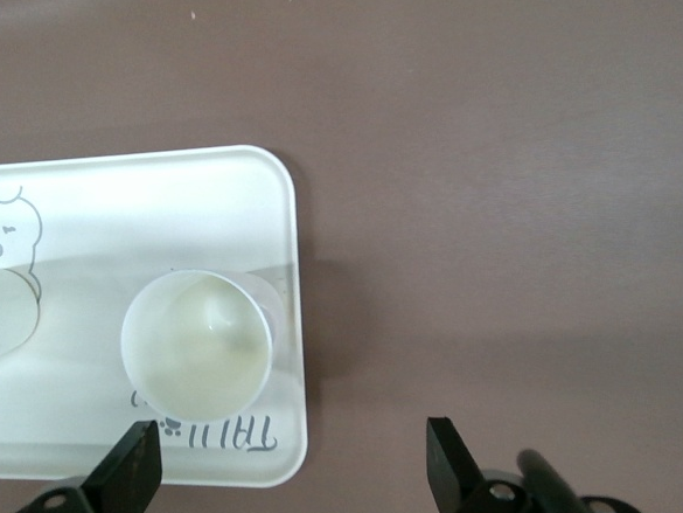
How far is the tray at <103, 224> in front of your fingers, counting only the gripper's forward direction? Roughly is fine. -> 0.16 metres.
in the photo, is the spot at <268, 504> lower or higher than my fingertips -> Lower.
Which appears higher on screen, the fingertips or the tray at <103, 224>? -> The tray at <103, 224>.
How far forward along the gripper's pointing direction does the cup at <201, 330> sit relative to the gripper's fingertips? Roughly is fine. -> 0.14 metres.
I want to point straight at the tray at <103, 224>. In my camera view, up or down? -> Up.
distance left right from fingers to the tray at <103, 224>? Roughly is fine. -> 0.14 metres to the left.
